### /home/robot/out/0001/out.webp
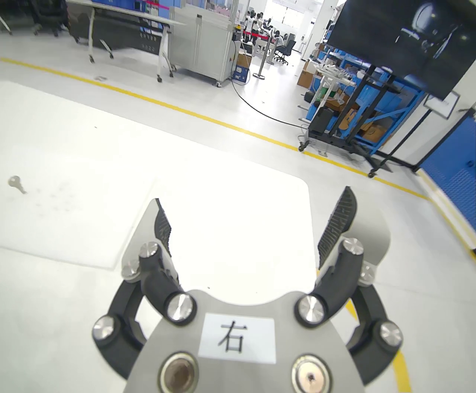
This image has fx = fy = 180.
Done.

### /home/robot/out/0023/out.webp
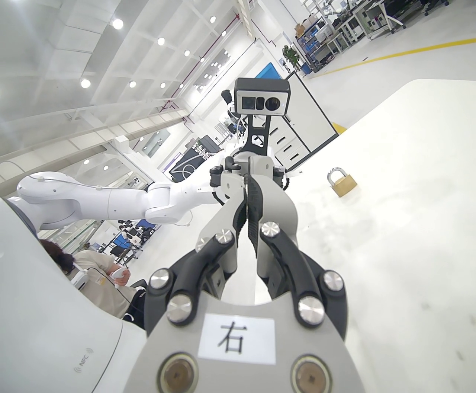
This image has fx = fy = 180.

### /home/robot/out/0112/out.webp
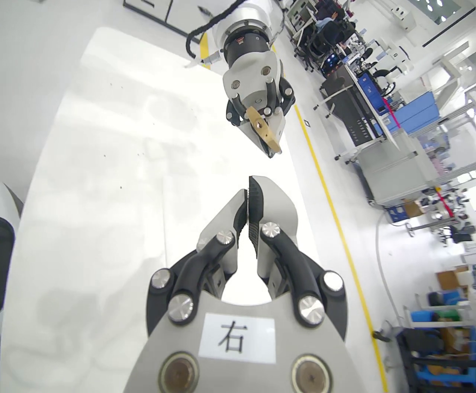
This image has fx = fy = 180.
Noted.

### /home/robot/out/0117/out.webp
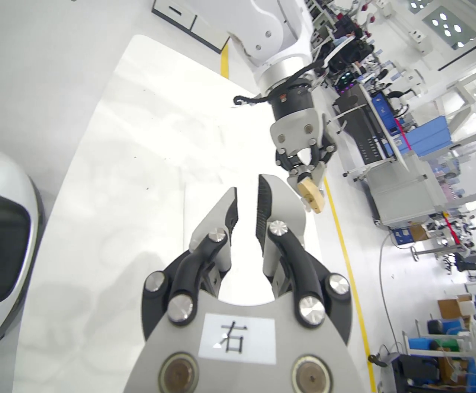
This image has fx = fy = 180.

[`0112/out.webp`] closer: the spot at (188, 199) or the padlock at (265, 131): the padlock at (265, 131)
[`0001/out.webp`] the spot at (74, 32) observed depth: 8.5 ft
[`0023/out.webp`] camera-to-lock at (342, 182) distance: 1.2 ft
